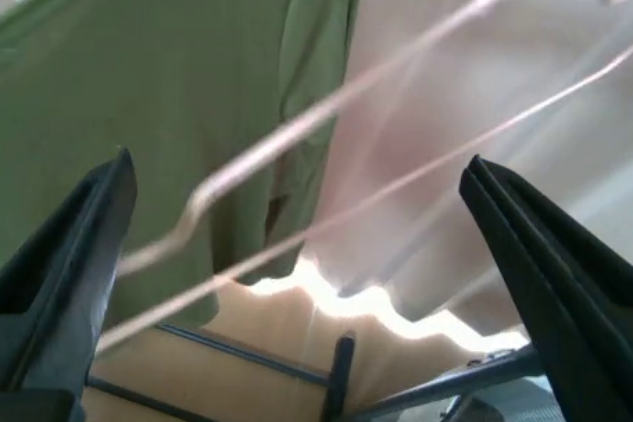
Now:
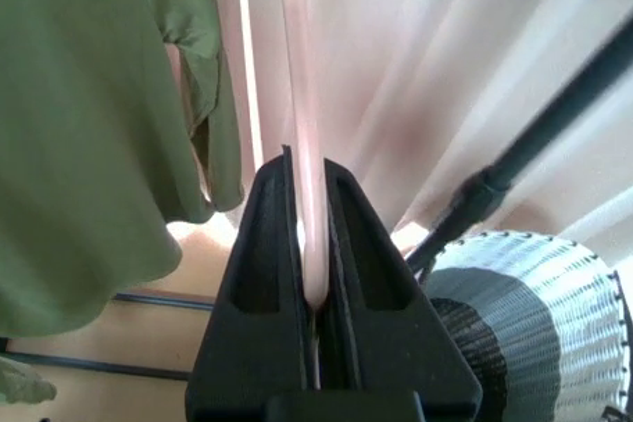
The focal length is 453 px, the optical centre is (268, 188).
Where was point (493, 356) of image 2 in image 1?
out of view
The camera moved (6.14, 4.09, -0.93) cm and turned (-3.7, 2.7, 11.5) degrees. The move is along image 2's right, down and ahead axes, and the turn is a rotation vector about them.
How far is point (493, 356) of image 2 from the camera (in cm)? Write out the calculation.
Match in image 1: out of view, so can't triangulate
Depth ≈ 91.5 cm
